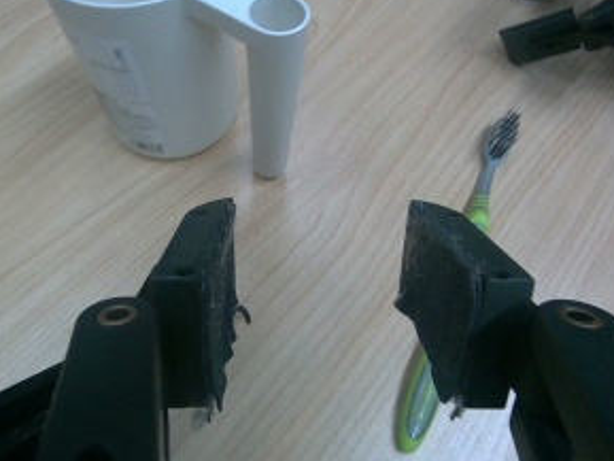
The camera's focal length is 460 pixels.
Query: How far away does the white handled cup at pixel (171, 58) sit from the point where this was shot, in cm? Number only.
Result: 17.6
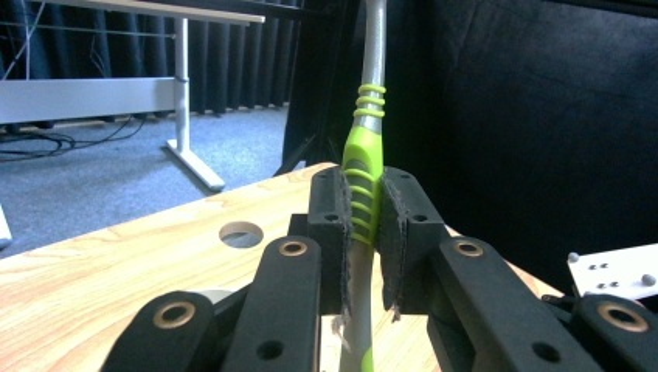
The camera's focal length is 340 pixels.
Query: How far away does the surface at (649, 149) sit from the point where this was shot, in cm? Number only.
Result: 91.2
